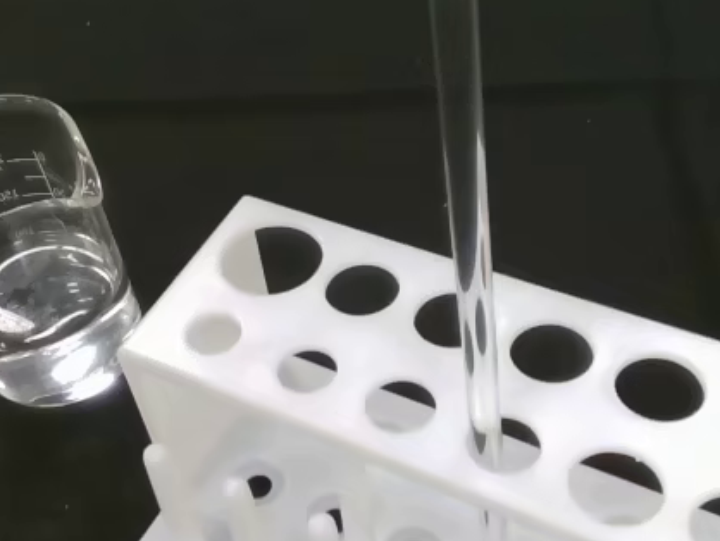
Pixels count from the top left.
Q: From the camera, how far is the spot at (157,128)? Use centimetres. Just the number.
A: 50.2
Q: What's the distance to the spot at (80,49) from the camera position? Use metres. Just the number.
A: 0.550
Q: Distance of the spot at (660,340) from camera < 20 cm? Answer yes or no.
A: No.
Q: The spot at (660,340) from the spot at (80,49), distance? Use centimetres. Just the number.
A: 37.6
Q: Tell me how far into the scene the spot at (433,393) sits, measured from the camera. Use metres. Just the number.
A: 0.276
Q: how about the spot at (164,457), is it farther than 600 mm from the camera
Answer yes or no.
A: No.
